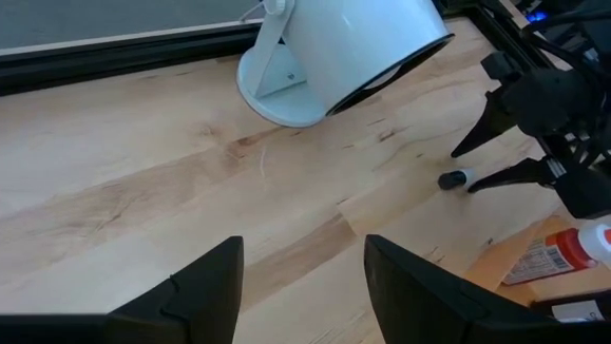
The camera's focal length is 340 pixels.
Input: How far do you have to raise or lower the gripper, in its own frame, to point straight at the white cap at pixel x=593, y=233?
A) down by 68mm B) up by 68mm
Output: A
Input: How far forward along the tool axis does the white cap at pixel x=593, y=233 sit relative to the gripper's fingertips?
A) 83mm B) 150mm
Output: B
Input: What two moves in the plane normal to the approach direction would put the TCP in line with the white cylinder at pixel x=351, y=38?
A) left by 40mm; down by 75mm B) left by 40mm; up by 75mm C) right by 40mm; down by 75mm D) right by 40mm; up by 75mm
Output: D
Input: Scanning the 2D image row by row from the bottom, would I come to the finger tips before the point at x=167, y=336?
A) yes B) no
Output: B
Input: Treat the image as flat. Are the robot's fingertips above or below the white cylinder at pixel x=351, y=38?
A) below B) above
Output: A
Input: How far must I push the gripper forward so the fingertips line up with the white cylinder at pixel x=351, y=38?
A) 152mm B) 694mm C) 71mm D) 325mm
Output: A
